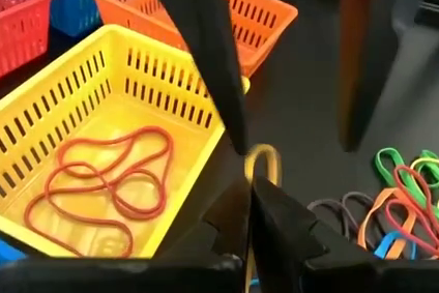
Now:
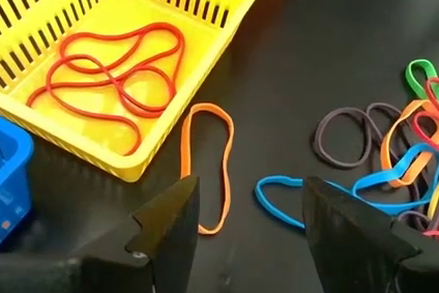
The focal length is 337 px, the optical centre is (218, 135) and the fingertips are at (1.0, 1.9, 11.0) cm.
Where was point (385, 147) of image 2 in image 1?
[362, 236]
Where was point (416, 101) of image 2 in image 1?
[387, 190]
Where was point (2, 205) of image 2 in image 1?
out of view
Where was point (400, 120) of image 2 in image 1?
[373, 209]
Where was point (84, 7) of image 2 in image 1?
[81, 115]
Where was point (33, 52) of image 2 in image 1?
[33, 161]
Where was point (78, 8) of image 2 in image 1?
[76, 117]
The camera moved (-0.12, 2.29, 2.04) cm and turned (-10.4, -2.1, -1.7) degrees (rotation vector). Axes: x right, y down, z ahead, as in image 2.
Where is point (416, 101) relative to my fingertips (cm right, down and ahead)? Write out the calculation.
In image 1: (387, 190)
Lens distortion: small
With the camera's turn undone = (387, 190) rotated by (10.4, 2.1, 1.7) degrees = (399, 134)
Shift in y = 134 - 101 = 33 px
Pixels from centre = 134 - 135 = -1 px
Depth = (focal length * move down - pixels from centre * move ahead) / shift = (337 * 2.29 - (-1) * 2.04) / 33 = (771.73 - (-2.04)) / 33 = 773.77 / 33 = 23.4 cm
Right of the camera: about 13.9 cm
Down from the camera: about -2.3 cm
Offset = (right, down, depth) - fingertips = (13.9, -2.3, 23.4) - (1.0, 1.9, 11.0) = (12.9, -4.2, 12.4) cm
Between the fingers? no
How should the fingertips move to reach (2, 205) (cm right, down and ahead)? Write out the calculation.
In image 1: out of view, so can't triangulate
Estimated depth: about 12.9 cm
Right of the camera = (x - centre x) * depth / focal length = (2 - 218) * 12.9 / 337 = -8.3 cm
Down from the camera = (y - centre y) * depth / focal length = (205 - 135) * 12.9 / 337 = 2.7 cm
Offset = (right, down, depth) - fingertips = (-8.3, 2.7, 12.9) - (1.0, 1.9, 11.0) = (-9.3, 0.8, 1.9) cm
Between the fingers? no
